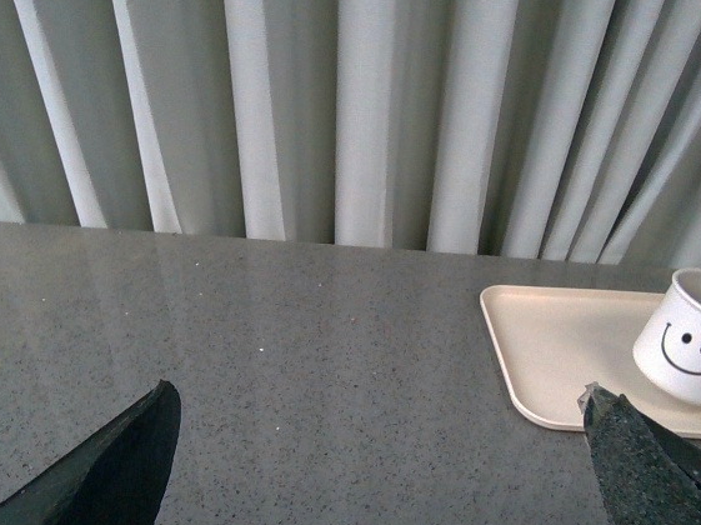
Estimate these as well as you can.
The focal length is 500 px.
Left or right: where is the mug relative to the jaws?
Should be right.

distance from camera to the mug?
The depth is 15.7 inches.

